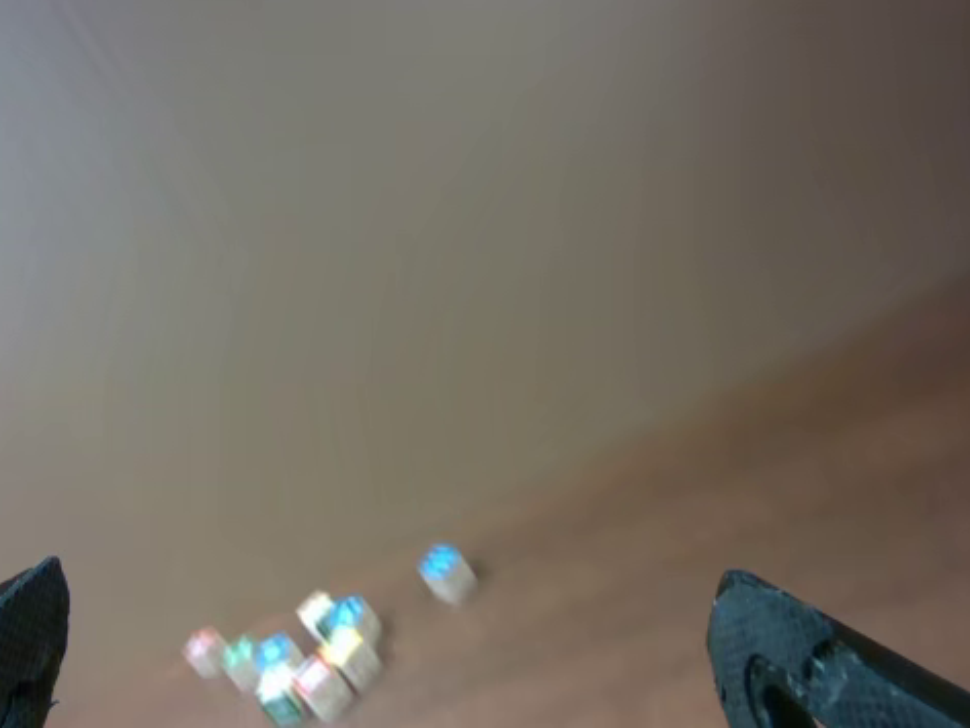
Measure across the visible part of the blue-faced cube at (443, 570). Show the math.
Actual size: about 4.8 cm
Edges: (426, 553), (468, 595)
Size in the image = sqrt((468 - 426)^2 + (595 - 553)^2) = 59 px
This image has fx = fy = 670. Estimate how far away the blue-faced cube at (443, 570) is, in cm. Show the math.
Distance from the camera = focal length * actual size / size in the image = 670 * 4.8 / 59 = 54.5 cm
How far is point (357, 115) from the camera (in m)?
0.574
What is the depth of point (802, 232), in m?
0.569
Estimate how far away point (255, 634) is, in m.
0.695
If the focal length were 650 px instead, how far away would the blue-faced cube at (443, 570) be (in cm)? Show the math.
Distance from the camera = focal length * actual size / size in the image = 650 * 4.8 / 59 = 52.9 cm
